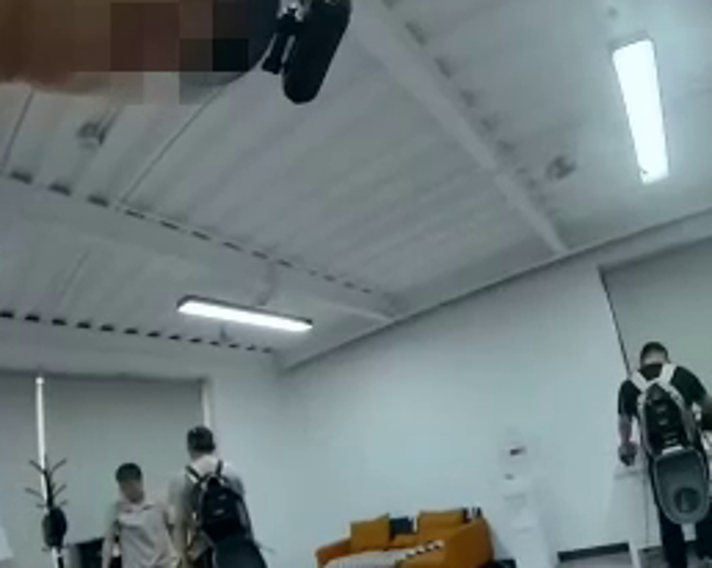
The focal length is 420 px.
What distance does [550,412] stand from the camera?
3212 mm

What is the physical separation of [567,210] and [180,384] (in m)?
4.28

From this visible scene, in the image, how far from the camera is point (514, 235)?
3397 mm

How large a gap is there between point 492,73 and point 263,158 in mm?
1270

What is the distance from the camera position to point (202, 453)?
9.039 feet

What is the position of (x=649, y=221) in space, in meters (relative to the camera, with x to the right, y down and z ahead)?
(2.280, -0.624, 2.848)

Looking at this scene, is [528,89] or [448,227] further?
[448,227]

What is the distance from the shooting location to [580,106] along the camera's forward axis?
2101mm

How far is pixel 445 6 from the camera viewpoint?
1668 mm

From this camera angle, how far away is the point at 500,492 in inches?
119.17

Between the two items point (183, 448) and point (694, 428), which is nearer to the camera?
point (694, 428)

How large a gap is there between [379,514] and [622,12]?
4.64 meters

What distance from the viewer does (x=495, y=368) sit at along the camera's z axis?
367.0cm

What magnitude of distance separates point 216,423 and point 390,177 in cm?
333.6

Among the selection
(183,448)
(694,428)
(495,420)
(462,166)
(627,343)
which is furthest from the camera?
(183,448)

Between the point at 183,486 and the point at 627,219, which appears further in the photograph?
the point at 627,219

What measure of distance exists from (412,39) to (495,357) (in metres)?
2.79

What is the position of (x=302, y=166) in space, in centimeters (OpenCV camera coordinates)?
(-31.8, -65.9, 254.6)

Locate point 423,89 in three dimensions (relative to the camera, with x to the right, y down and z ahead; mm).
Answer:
(247, -864, 1857)

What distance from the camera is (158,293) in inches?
145.47

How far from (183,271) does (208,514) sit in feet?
5.86

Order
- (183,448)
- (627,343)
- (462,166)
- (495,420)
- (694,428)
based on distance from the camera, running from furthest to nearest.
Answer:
(183,448) > (495,420) > (627,343) > (462,166) > (694,428)

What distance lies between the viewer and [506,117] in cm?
222.0
